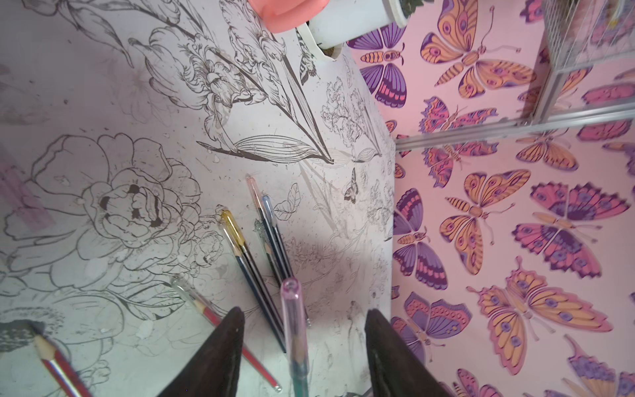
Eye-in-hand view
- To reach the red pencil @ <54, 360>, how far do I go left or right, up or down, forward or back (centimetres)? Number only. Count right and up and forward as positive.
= (-14.7, -5.1, 1.2)
